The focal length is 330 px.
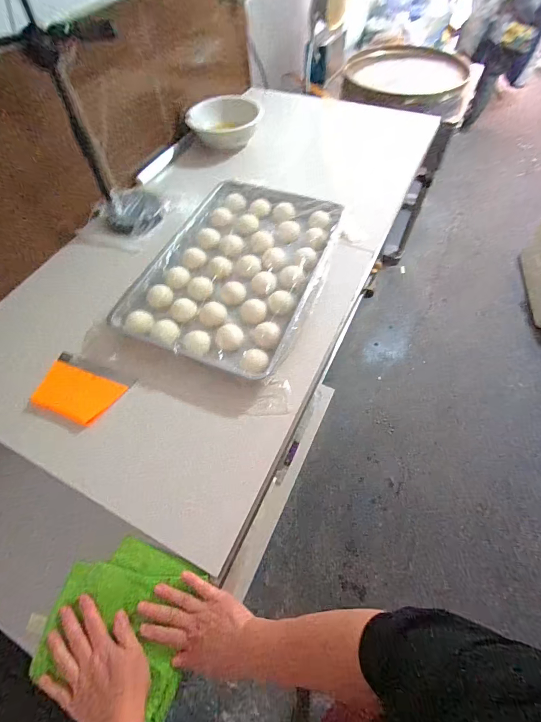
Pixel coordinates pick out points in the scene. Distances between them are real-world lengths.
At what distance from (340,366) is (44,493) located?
4.470 feet

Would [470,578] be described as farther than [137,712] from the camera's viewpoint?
Yes

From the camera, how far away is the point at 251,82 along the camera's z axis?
4.750ft

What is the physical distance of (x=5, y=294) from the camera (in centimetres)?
87.6

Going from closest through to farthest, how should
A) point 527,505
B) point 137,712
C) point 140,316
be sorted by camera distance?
point 137,712 < point 140,316 < point 527,505

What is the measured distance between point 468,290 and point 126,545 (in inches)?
88.47

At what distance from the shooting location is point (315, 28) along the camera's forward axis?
5.139 feet

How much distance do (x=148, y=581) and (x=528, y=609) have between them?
145.8 cm

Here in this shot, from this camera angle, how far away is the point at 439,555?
129.8 centimetres

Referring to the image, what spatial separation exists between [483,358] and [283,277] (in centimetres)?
139.1

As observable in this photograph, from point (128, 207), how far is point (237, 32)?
3.102 feet

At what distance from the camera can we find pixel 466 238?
213.1 cm

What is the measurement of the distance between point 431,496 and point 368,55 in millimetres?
2170

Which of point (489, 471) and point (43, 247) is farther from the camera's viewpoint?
point (489, 471)

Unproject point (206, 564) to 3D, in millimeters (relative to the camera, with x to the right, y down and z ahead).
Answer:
(-102, 325, 528)

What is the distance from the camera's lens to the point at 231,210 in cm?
97.6

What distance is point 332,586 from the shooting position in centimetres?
125.8

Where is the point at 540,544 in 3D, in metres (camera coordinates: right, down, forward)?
(1.095, 0.742, 1.338)

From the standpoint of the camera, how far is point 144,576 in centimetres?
52.2

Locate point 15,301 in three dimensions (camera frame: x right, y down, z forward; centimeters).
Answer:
(-69.0, -16.1, 89.2)

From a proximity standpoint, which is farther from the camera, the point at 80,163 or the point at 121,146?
the point at 121,146

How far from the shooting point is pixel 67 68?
2.719 ft

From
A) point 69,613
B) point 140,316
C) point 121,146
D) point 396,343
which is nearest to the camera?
point 69,613
